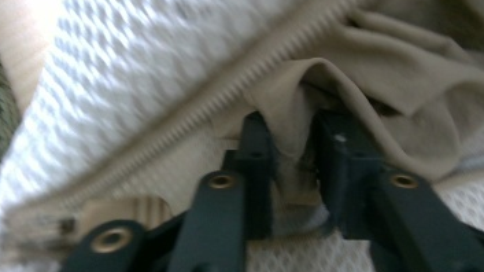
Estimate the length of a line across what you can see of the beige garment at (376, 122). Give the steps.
Real size ≈ 5.4 cm
Edge pixels: (311, 59), (435, 179)
Size in the image = √((435 - 311)² + (179 - 59)²) = 173 px
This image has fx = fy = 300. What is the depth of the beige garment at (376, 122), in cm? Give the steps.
Distance from the camera = focal length · real size / size in the image = 300 · 5.4 / 173 = 9.4 cm
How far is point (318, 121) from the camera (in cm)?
9.3
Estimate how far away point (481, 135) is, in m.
0.10
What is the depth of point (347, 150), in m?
0.07
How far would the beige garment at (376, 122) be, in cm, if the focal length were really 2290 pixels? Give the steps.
Distance from the camera = focal length · real size / size in the image = 2290 · 5.4 / 173 = 71.5 cm
